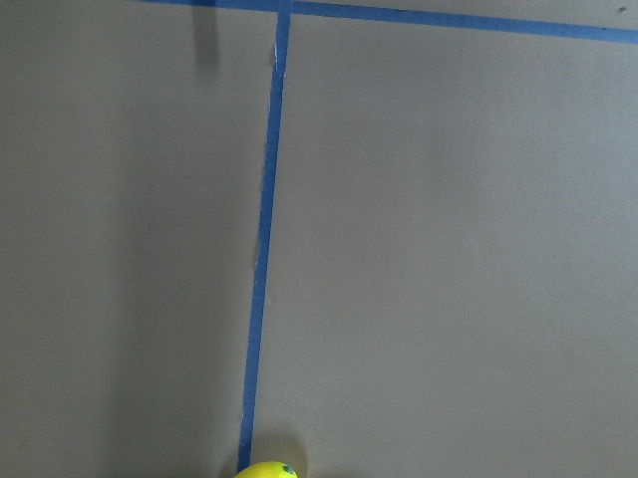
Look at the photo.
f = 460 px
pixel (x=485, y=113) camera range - 14 inches
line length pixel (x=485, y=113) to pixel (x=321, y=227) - 6 inches
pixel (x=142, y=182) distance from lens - 14 inches
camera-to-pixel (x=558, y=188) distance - 14 inches
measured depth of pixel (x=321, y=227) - 14 inches
